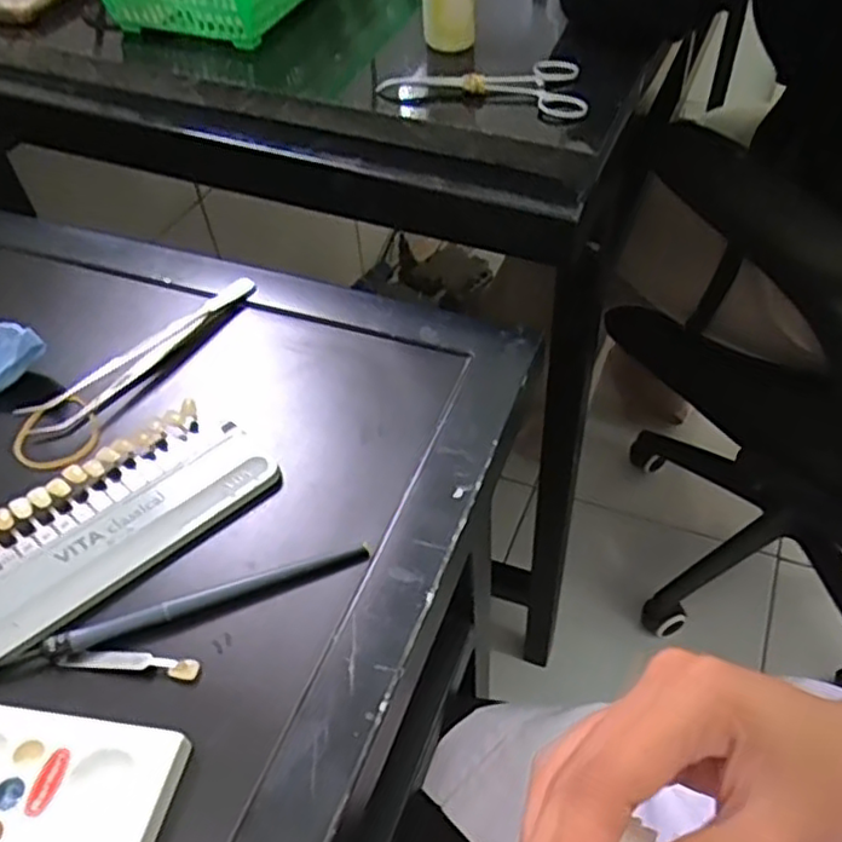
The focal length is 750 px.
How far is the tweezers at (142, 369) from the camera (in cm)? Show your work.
Opposite edges: (33, 433), (253, 293)
Physical size parallel to the image plane ≈ 14.0 cm
Apparent size = √((253 - 33)² + (433 - 293)²) = 261 px
Distance from the camera = focal length × physical size / apparent size = 750 × 14.0 / 261 = 40.2 cm
